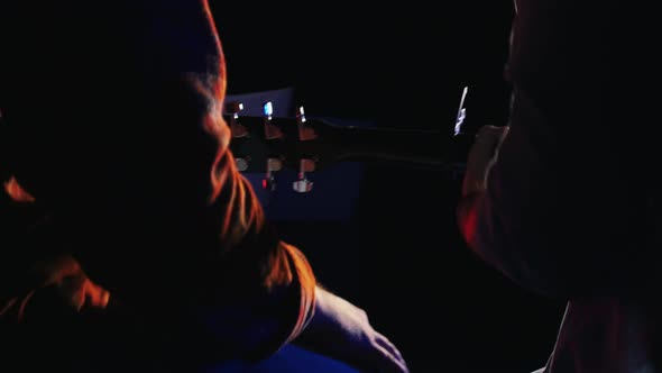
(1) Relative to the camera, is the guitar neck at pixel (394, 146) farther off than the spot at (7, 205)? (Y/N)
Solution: Y
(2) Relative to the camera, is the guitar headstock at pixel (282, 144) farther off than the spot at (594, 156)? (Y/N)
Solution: Y
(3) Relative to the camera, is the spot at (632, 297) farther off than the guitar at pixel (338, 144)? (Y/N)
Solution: N
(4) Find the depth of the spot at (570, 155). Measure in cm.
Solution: ~71 centimeters
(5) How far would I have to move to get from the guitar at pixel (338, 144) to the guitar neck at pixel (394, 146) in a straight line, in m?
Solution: ~0.07 meters
